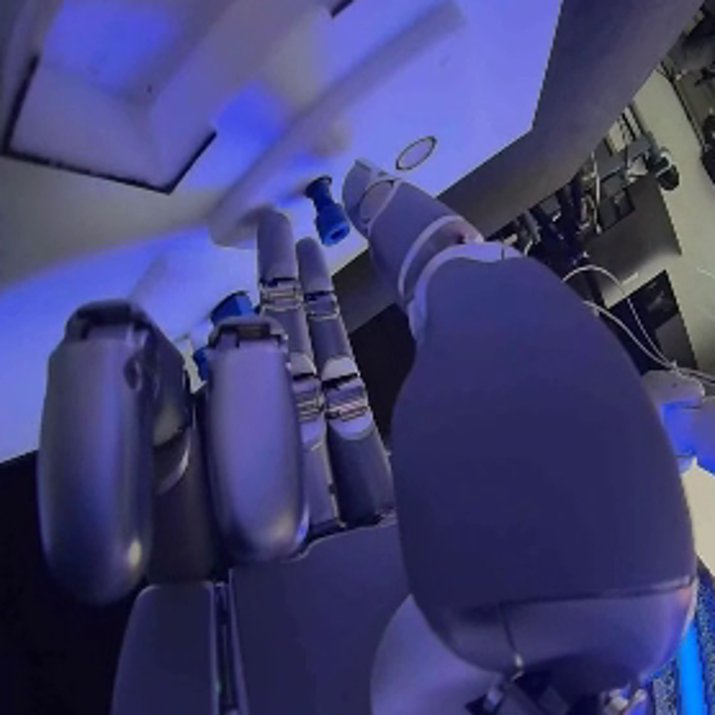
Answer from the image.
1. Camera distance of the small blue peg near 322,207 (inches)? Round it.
5 inches
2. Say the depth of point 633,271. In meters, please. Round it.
1.16 meters
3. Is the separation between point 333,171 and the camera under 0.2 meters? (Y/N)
Y
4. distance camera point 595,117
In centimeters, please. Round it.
26 centimeters
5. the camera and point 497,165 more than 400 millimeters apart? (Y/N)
N
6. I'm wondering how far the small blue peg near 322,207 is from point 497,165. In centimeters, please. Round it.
20 centimeters
